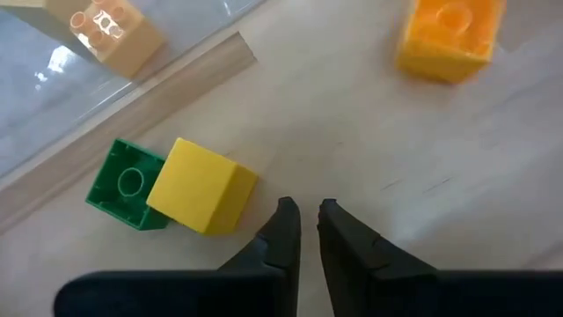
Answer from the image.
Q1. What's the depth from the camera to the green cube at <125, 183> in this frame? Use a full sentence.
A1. The estimated depth of the green cube at <125, 183> from the camera is 12.6 centimeters.

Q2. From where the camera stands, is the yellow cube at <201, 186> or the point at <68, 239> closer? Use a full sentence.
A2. The yellow cube at <201, 186> and the point at <68, 239> differ in depth, and the closer of them is the yellow cube at <201, 186>.

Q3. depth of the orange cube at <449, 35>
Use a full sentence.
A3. In this image, the depth of the orange cube at <449, 35> is roughly 11.2 centimeters.

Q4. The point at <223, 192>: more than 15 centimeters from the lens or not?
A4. no

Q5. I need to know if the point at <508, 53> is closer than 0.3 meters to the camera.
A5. yes

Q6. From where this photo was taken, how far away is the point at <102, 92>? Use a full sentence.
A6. The point at <102, 92> appears at a camera distance of 16.4 centimeters.

